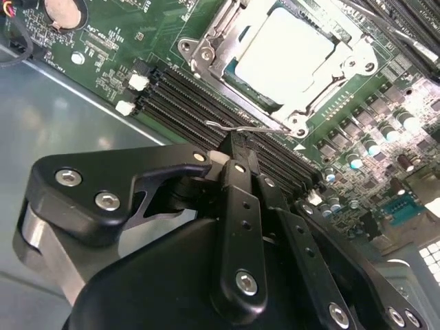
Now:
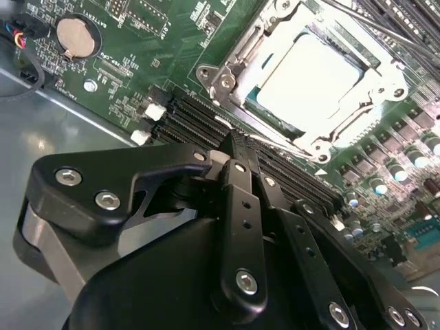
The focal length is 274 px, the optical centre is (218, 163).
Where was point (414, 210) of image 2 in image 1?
[389, 187]
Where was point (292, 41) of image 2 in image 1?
[266, 14]
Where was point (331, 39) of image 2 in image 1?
[304, 13]
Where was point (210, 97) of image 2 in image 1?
[191, 70]
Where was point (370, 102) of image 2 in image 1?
[343, 76]
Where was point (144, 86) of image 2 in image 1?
[129, 59]
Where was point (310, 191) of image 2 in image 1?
[290, 166]
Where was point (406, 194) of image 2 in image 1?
[381, 171]
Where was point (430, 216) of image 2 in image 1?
[403, 191]
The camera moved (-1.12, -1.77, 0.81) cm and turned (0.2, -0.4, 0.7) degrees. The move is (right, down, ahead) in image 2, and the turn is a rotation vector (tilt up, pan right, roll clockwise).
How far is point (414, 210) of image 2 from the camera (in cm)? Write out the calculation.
Same point in image 1: (389, 187)
Lens distortion: small
With the camera's turn undone = (389, 187) rotated by (-0.2, 0.4, -0.7) degrees = (392, 186)
Disparity in y = 186 - 210 = -24 px
Pixels from centre = 186 - 163 = 23 px
Depth = (focal length * move down - pixels from centre * move ahead) / disparity = (274 * (-1.77) - 23 * 0.81) / (-24) = (-484.98 - 18.63) / (-24) = -503.61 / (-24) = 21.0 cm
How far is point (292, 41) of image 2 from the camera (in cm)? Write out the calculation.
Same point in image 1: (266, 14)
Lens distortion: small
With the camera's turn undone = (266, 14) rotated by (-0.2, 0.4, -0.7) degrees = (266, 14)
Disparity in y = 14 - 41 = -27 px
Pixels from centre = 14 - 163 = -149 px
Depth = (focal length * move down - pixels from centre * move ahead) / disparity = (274 * (-1.77) - (-149) * 0.81) / (-27) = (-484.98 - (-120.69)) / (-27) = -364.29 / (-27) = 13.5 cm
